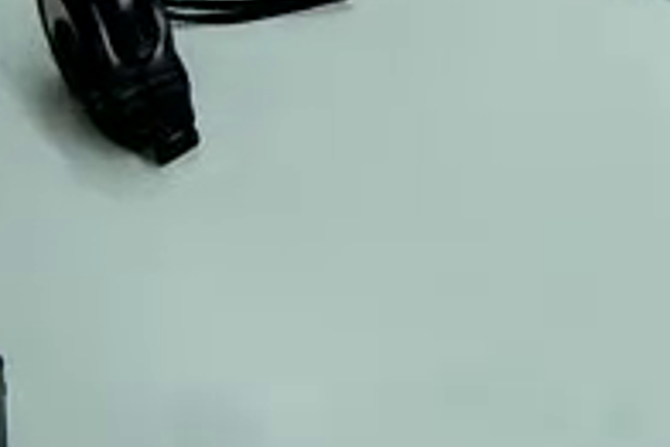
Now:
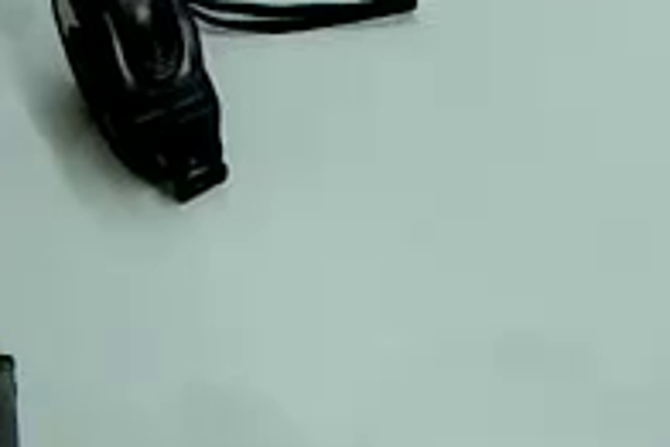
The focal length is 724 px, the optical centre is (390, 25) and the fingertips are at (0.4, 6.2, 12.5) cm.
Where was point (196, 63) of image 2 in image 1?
[168, 45]
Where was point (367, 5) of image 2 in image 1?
out of view
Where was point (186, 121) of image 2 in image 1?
[162, 94]
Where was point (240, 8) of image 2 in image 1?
[192, 3]
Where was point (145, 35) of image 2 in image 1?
[127, 21]
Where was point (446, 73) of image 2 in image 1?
[384, 54]
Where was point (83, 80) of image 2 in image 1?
[67, 67]
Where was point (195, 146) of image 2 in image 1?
[171, 116]
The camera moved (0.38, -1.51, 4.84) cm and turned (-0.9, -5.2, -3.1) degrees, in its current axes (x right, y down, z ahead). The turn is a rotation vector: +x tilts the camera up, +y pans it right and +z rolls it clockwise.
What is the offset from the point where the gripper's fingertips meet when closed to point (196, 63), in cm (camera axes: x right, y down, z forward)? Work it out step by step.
In image 1: (168, 45)
Lens distortion: too large to triangulate
Depth ≈ 26.9 cm
Right of the camera ≈ -7.4 cm
Down from the camera ≈ 1.4 cm
Offset = (right, down, depth) - fingertips = (-7.4, 1.4, 26.9) - (0.4, 6.2, 12.5) = (-7.8, -4.8, 14.4) cm
If I closed now, would that point be between the fingertips? no
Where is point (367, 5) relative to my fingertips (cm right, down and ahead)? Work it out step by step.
In image 1: out of view, so can't triangulate
Depth ≈ 37.2 cm
Right of the camera = (x - centre x) · depth / focal length = (367 - 390) · 37.2 / 724 = -1.2 cm
Down from the camera = (y - centre y) · depth / focal length = (5 - 25) · 37.2 / 724 = -1.0 cm
Offset = (right, down, depth) - fingertips = (-1.2, -1.0, 37.2) - (0.4, 6.2, 12.5) = (-1.6, -7.2, 24.7) cm
If I closed now, would that point be between the fingertips? no
